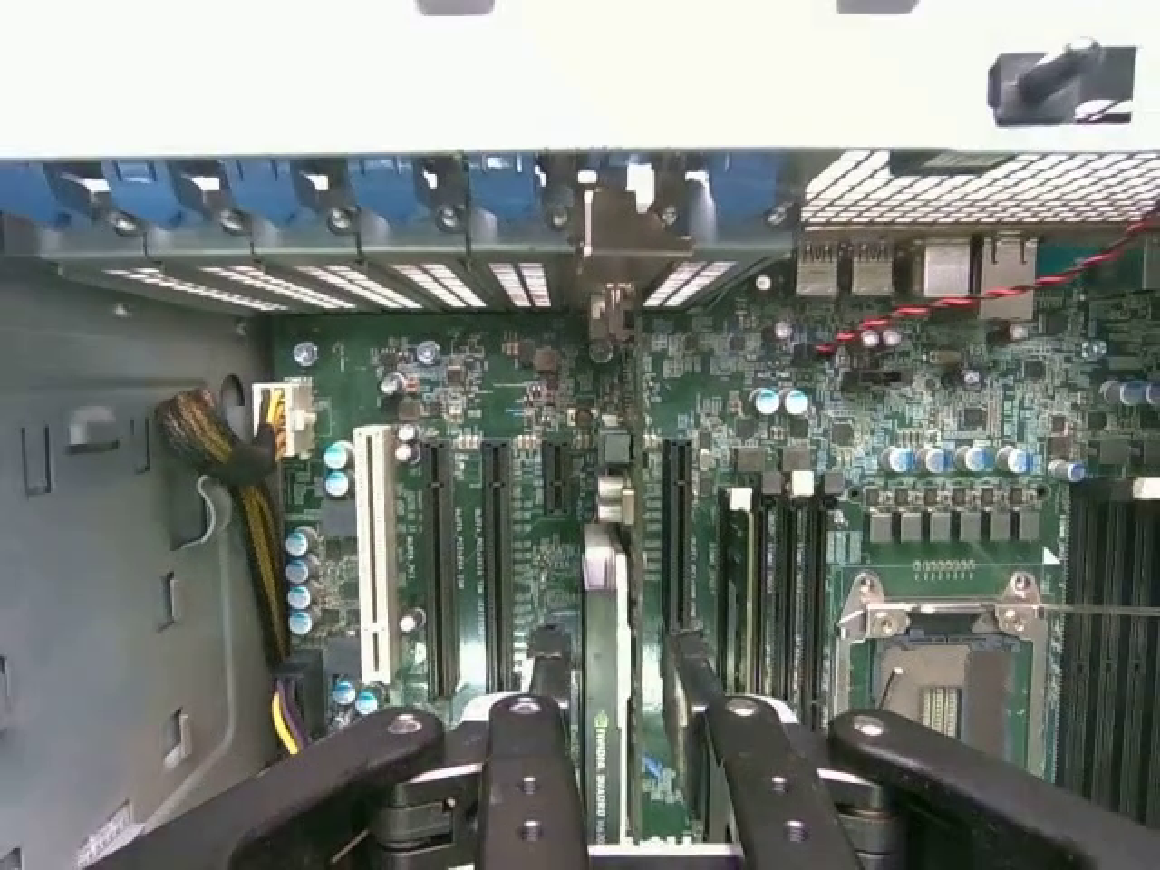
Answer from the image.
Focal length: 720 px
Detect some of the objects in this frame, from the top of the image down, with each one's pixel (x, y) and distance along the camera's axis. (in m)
blue plastic clip: [744, 185], 0.122 m
blue plastic clip: [390, 187], 0.121 m
blue plastic clip: [506, 187], 0.121 m
blue plastic clip: [154, 193], 0.122 m
blue plastic clip: [281, 193], 0.121 m
blue plastic clip: [42, 194], 0.122 m
black yellow cable bundle: [193, 425], 0.175 m
white expansion slot: [374, 446], 0.231 m
black RAM slot: [555, 450], 0.240 m
black RAM slot: [676, 454], 0.239 m
black RAM slot: [497, 484], 0.241 m
black RAM slot: [812, 515], 0.243 m
green motherboard: [874, 521], 0.241 m
black RAM slot: [439, 537], 0.244 m
black RAM slot: [782, 542], 0.245 m

